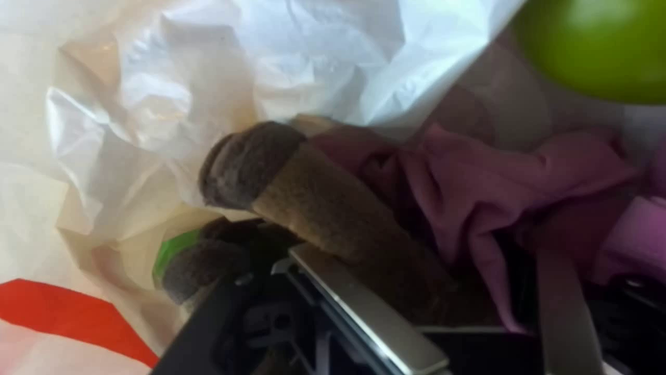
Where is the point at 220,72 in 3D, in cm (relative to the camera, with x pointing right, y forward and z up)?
(-4.6, 15.2, 4.7)

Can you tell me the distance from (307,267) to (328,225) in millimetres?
14

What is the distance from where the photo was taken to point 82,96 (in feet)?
0.543

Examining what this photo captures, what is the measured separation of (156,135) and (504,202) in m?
0.138

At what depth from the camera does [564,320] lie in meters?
0.090

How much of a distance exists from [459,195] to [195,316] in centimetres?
8.2

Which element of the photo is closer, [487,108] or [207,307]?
[207,307]

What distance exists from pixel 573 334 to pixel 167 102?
0.520 ft

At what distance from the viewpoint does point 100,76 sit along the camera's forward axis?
0.546 feet

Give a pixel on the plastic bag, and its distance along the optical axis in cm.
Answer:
(218, 67), 15.2 cm

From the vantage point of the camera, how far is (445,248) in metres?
0.119

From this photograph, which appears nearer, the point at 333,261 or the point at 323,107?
the point at 333,261

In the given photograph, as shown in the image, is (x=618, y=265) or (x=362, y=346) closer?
(x=362, y=346)

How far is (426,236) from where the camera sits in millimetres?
127

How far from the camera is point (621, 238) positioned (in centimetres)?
10.9

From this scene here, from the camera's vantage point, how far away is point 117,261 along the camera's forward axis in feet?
0.619

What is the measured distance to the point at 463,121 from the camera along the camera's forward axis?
0.149 metres

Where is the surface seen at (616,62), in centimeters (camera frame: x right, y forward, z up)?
(7.2, 9.8, 3.3)
